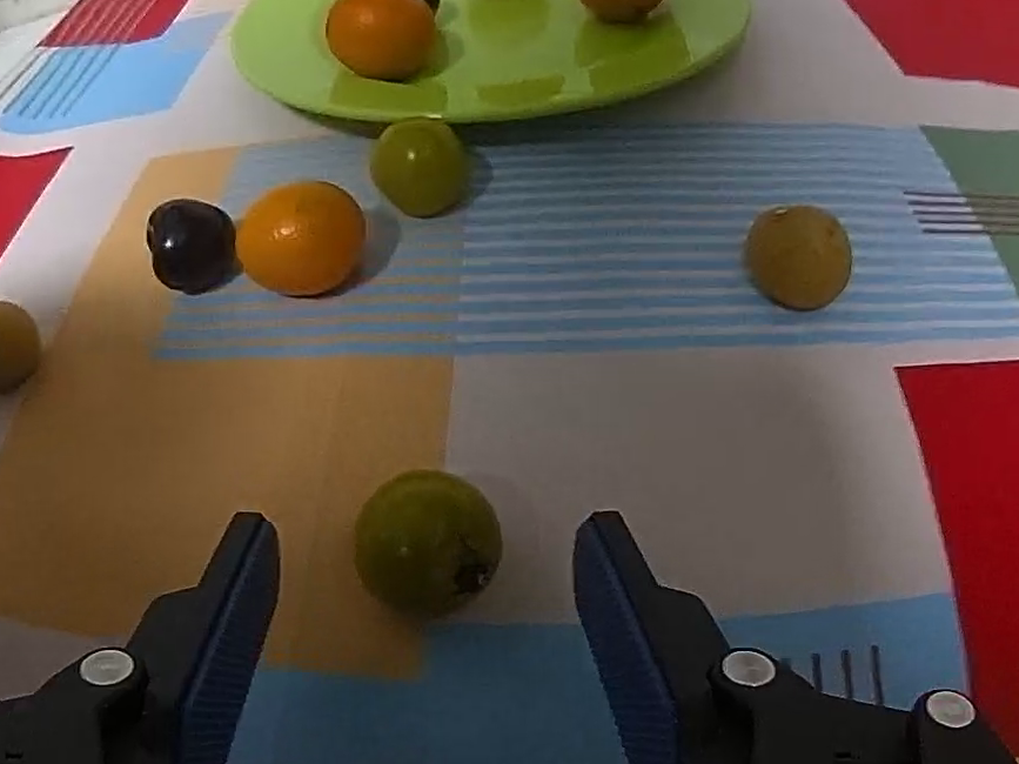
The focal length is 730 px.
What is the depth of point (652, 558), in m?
0.135
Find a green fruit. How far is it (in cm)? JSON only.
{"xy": [428, 543], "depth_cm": 12.1}
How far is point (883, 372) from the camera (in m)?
0.152
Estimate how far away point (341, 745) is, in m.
0.119
